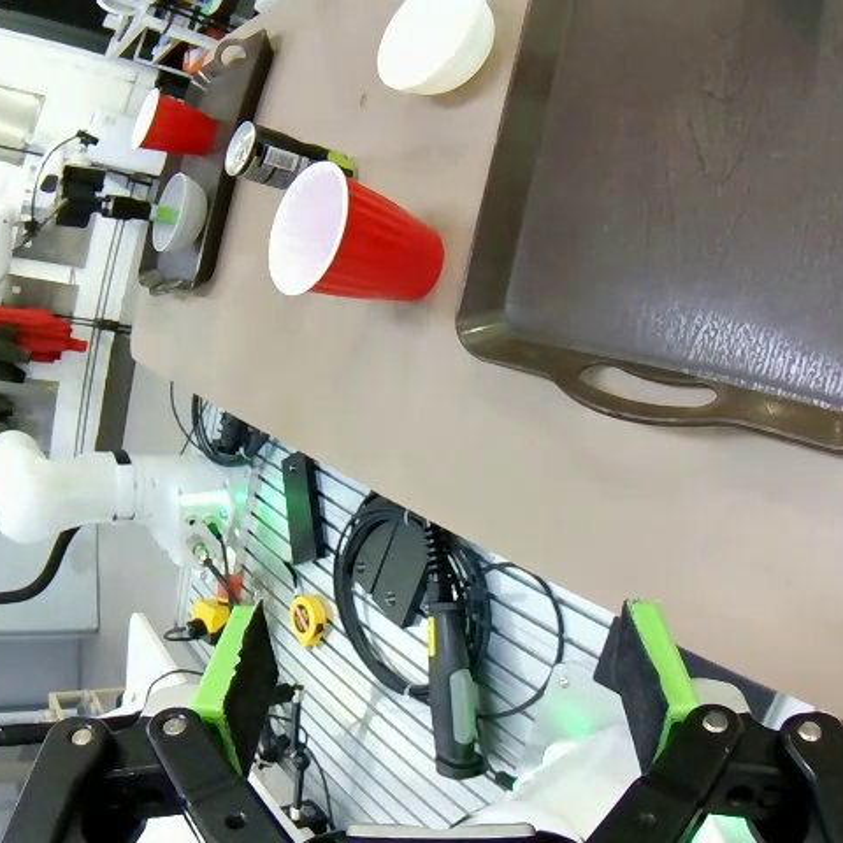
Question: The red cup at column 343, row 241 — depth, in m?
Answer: The depth is 0.398 meters.

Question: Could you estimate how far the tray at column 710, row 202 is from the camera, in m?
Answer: Roughly 0.321 meters from the viewpoint.

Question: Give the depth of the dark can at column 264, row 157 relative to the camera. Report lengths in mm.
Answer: Somewhere near 506 millimeters.

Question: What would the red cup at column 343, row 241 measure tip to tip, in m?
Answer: Estimated 0.130 meters.

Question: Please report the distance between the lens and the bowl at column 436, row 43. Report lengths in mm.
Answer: Looks like 436 millimeters.

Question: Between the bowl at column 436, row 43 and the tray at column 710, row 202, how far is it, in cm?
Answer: ~26.1 centimeters

